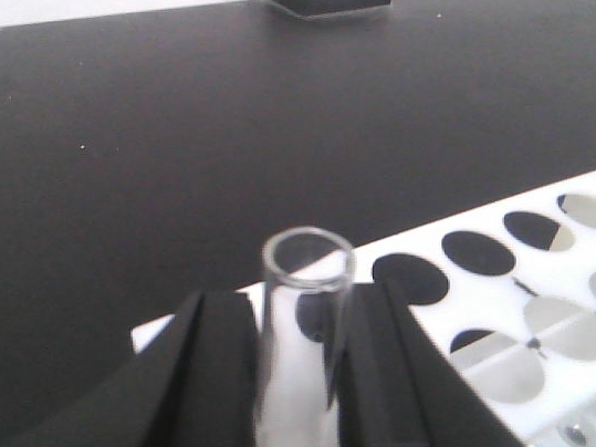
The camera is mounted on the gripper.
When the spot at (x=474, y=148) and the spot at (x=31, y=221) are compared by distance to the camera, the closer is the spot at (x=31, y=221).
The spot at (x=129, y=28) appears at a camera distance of 59.2 centimetres.
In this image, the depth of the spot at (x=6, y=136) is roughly 39.7 centimetres.
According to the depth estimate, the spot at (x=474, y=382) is 13.8 centimetres from the camera.
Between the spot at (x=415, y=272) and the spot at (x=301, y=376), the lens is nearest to the spot at (x=301, y=376).
